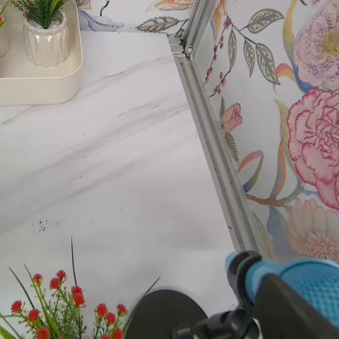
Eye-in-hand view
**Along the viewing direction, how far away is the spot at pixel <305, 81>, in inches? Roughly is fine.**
I'd estimate 18 inches.

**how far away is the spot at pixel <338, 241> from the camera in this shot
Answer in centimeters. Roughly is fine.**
Its depth is about 43 centimeters.

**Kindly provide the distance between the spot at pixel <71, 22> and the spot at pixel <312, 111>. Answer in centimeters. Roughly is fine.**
Straight line: 46 centimeters.

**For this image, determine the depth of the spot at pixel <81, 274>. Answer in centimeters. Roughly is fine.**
Depth: 40 centimeters.

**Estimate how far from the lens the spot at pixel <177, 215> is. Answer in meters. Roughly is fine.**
About 0.48 meters.

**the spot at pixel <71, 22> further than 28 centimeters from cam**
yes

